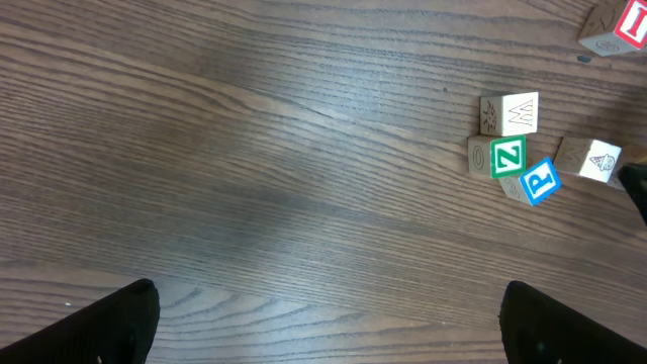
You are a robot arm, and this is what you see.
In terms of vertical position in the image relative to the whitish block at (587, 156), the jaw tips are further down.
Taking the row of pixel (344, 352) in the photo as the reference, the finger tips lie above it.
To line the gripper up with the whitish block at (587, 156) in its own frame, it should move 8.4 inches right and 0.9 inches down.
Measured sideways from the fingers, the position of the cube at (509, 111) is 5.4 inches right.
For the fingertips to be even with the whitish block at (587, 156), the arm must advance 6.9 inches.
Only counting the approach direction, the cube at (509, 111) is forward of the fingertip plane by 6.7 inches.
